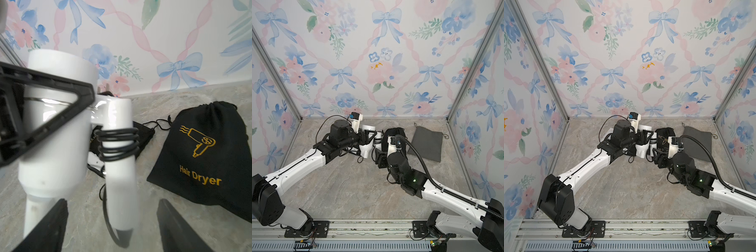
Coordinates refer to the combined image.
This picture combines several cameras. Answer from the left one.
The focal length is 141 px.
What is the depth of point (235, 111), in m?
0.32
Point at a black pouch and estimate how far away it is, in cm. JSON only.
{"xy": [203, 161], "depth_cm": 28.7}
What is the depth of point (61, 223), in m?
0.08
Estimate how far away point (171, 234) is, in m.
0.07
